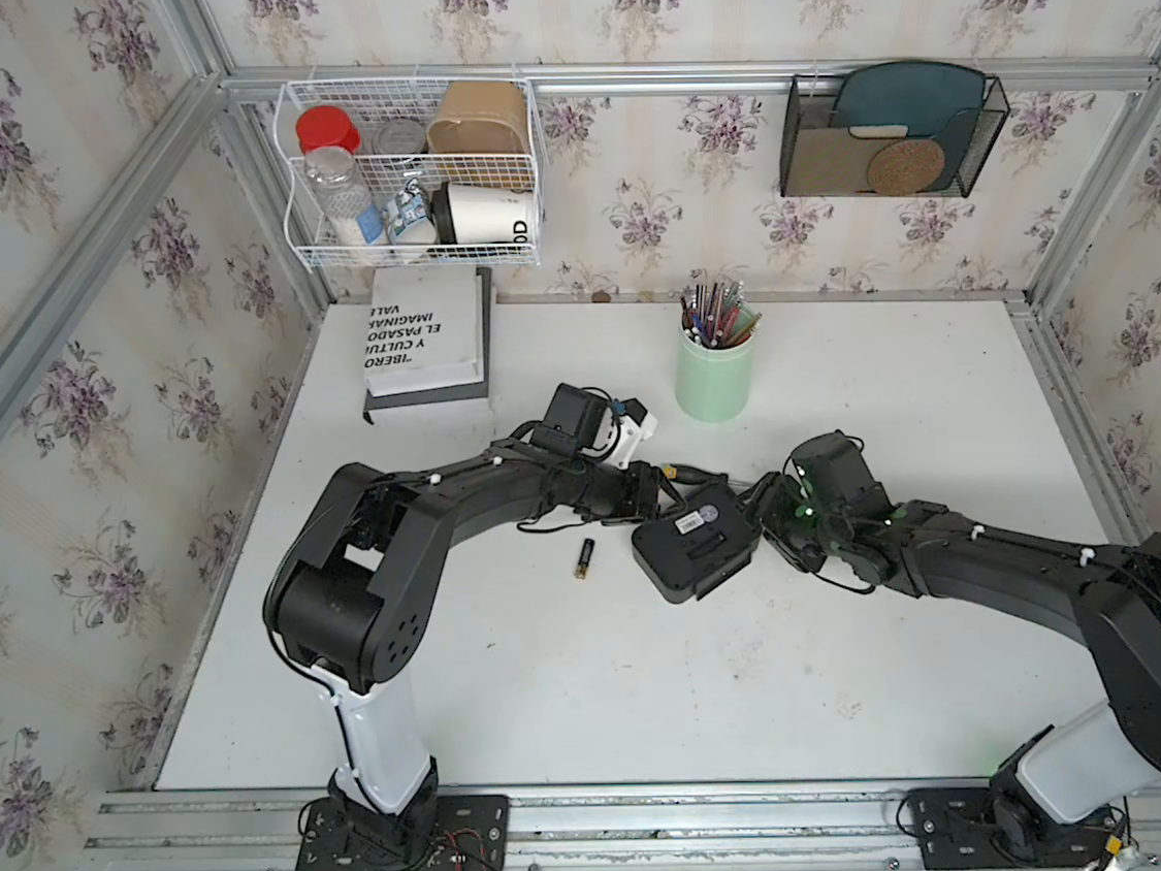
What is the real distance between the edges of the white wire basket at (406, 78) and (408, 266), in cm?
23.5
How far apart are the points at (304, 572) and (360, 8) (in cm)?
72.1
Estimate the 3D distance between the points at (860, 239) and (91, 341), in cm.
101.5
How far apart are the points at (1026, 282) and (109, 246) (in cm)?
126.4
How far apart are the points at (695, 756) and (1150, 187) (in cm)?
93.7
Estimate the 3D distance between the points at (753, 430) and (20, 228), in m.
0.853
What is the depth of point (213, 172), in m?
0.995
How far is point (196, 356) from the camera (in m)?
0.948
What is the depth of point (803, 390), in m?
1.115
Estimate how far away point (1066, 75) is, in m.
0.961
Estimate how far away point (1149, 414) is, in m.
1.042
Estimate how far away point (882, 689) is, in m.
0.834
